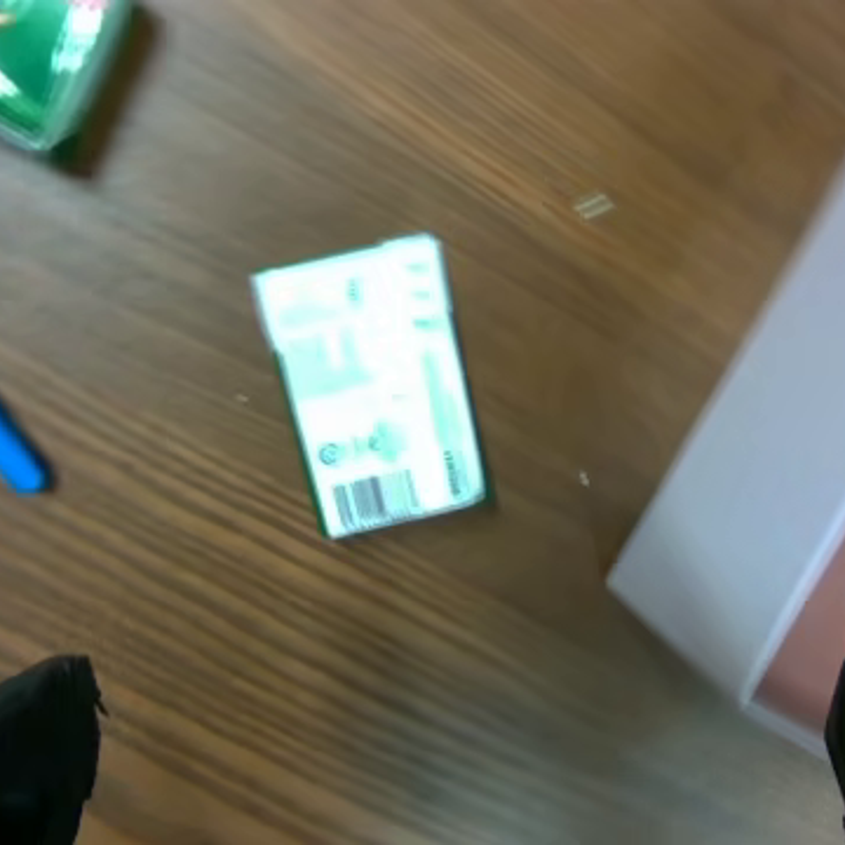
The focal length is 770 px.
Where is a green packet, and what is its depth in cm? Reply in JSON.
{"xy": [355, 306], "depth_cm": 23.0}
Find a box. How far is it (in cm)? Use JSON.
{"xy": [745, 519], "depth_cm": 23.5}
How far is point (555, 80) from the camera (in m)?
0.261
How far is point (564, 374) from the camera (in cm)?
27.6
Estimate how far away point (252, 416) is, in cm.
25.5
